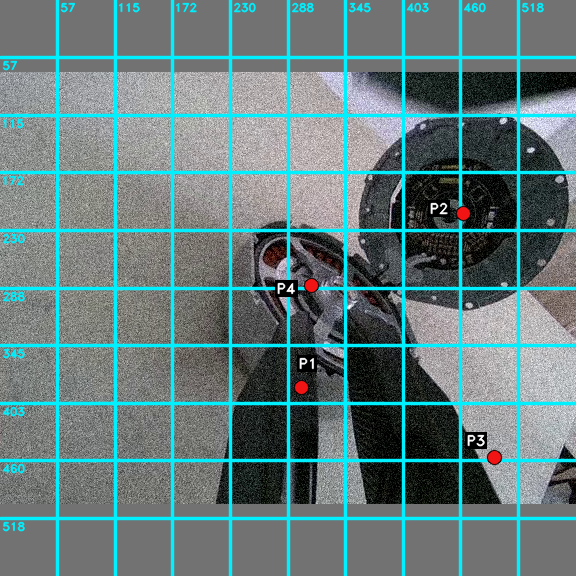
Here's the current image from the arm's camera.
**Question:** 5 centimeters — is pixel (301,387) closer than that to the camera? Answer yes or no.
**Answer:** no

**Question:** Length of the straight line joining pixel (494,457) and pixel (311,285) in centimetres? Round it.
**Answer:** 18 centimeters

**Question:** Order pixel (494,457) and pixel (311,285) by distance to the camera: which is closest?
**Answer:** pixel (311,285)

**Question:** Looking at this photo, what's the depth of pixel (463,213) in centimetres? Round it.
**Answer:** 17 centimeters

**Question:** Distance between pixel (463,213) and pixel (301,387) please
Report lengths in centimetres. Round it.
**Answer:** 15 centimeters

